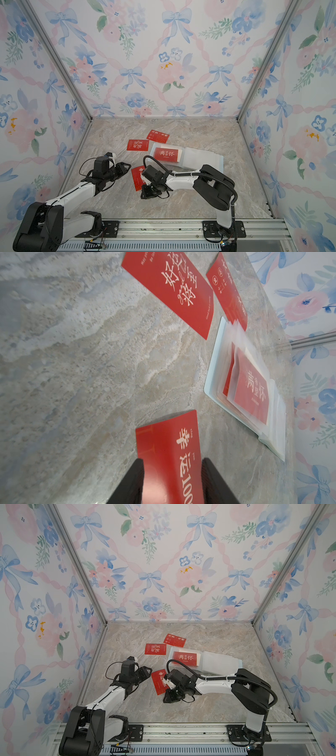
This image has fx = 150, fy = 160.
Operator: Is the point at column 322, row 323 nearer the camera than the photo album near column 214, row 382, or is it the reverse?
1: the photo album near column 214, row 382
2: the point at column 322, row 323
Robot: 1
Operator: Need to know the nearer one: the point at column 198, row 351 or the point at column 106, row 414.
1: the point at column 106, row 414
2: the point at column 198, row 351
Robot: 1
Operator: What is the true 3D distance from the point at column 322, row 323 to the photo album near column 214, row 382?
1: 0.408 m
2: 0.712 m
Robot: 2
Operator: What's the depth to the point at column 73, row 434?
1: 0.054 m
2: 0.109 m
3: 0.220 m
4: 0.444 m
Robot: 2
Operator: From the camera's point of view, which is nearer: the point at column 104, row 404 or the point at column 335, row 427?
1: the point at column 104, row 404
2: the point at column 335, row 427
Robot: 1
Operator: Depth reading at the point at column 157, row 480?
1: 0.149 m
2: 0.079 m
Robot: 1
